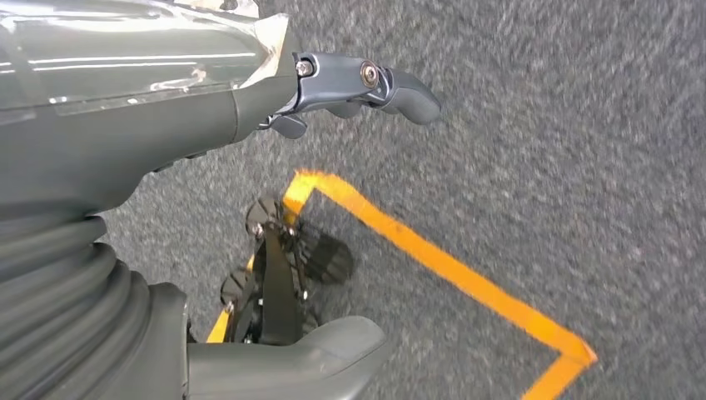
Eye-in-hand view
Can you tell how far pixel (637, 52) is from the camera (cm)? Digits only. -> 39.0
distance from camera to the dark grey carpet at (542, 125) (cm)? Digits only. -> 42.1
Say the depth of pixel (458, 87). (Unit: cm) Digits only. -> 42.8
Tell me the distance from the viewpoint to pixel (472, 172). (Unit: cm) Digits only. -> 44.7
